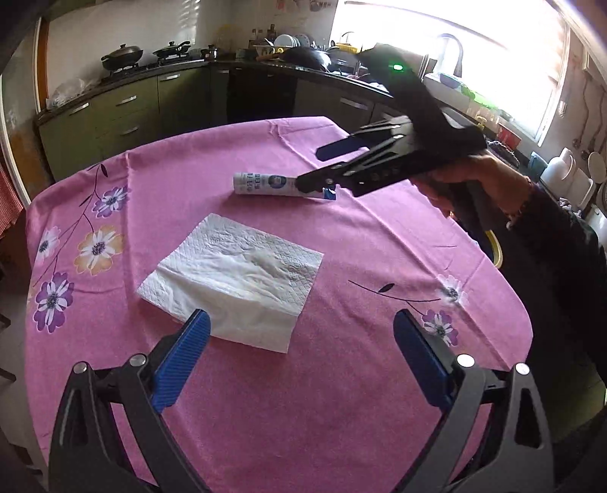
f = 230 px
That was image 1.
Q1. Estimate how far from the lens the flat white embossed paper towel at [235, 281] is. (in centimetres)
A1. 18.6

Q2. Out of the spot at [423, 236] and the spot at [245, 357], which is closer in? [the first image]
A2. spot at [245, 357]

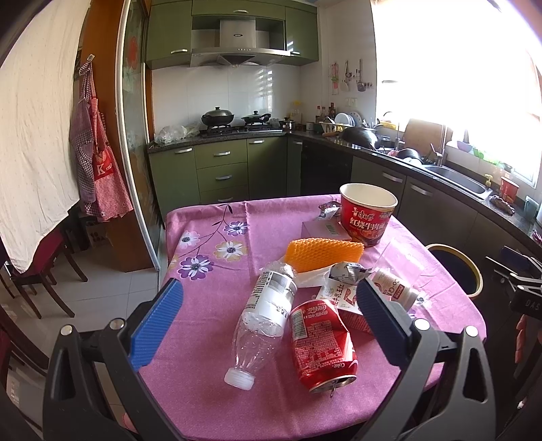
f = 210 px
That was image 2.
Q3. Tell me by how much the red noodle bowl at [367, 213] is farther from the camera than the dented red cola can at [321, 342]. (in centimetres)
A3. 18.2

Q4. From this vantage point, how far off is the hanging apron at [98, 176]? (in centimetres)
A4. 86.9

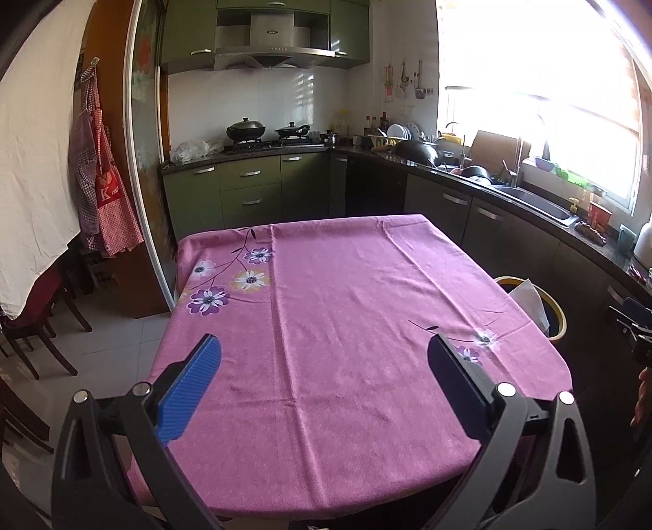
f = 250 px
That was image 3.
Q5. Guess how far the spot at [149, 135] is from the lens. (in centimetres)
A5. 114.1

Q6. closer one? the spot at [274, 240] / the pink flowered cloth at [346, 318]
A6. pink flowered cloth at [346, 318]

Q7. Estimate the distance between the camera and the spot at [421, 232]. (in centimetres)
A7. 58.5

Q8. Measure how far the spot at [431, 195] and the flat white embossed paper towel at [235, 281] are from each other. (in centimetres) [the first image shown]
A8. 19.4

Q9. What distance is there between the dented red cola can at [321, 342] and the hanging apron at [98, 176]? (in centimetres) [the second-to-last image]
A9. 128.8

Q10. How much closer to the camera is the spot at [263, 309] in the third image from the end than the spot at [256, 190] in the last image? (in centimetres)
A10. 159.1

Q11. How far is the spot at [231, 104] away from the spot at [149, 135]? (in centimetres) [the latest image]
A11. 88.9

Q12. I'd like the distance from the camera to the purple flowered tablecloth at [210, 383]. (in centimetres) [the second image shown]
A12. 19.4

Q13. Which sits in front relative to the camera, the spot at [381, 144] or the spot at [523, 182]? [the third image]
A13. spot at [523, 182]

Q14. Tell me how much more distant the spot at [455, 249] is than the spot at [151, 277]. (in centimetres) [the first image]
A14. 10.1

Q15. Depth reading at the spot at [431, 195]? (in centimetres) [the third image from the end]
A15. 19.3

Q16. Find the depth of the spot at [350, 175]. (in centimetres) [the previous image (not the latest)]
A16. 120.6

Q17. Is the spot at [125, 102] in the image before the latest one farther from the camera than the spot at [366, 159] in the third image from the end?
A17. yes

